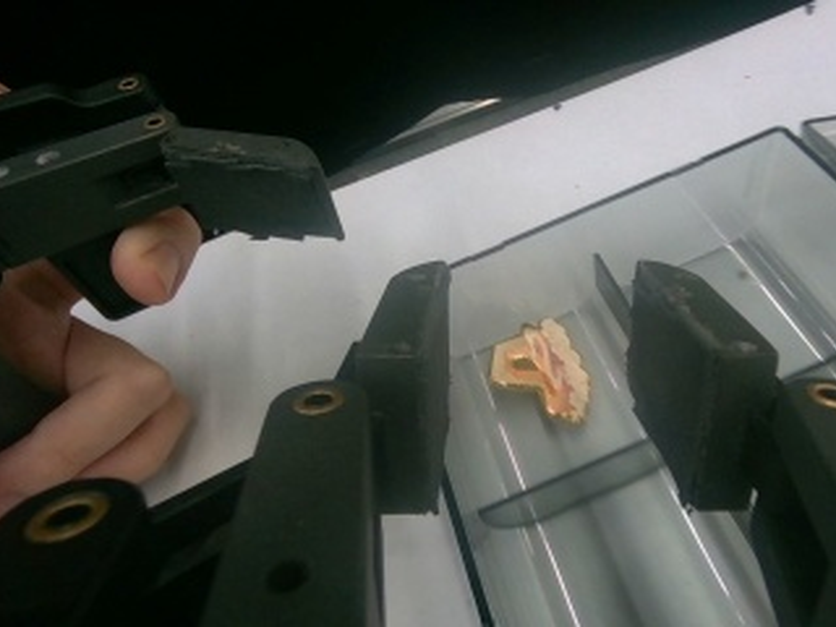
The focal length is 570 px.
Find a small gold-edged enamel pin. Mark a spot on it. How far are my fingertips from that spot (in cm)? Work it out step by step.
Where the fingertips would meet: pixel (545, 346), depth ≈ 11.2 cm
Small gold-edged enamel pin: pixel (536, 364), depth ≈ 17.6 cm
Forward = object depth - fingertip depth = 17.6 - 11.2 = 6.4 cm
Right of the fingertips ≈ 0.2 cm
Down from the fingertips ≈ 0.9 cm
Distance = sqrt(forward^2 + right^2 + down^2) = sqrt(6.4^2 + 0.2^2 + 0.9^2) = 6.5 cm
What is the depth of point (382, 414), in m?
0.078
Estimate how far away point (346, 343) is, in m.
0.212
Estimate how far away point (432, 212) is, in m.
0.241
